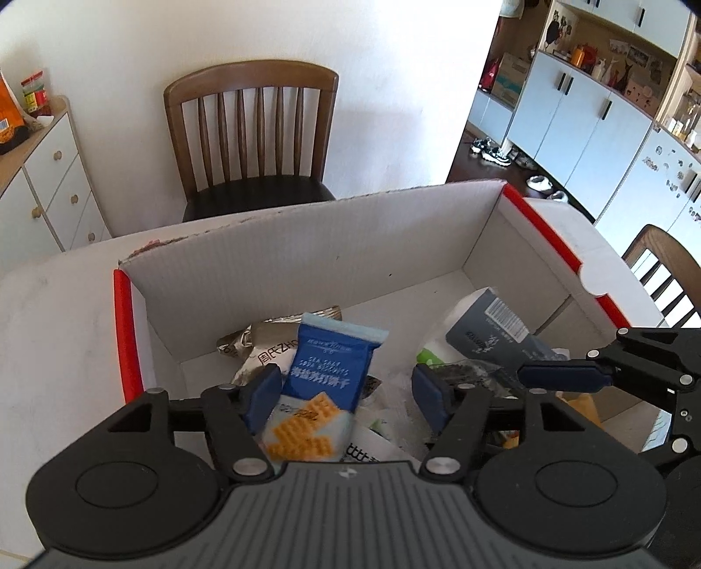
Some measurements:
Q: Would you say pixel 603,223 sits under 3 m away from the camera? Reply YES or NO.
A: YES
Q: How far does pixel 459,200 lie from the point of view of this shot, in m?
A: Maybe 0.226 m.
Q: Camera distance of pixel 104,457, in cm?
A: About 5.0 cm.
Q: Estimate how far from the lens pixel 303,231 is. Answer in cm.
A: Close to 18.4 cm.
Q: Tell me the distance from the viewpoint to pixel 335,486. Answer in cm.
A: 5.3 cm or so.
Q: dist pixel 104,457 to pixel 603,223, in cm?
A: That's roughly 232.7 cm.
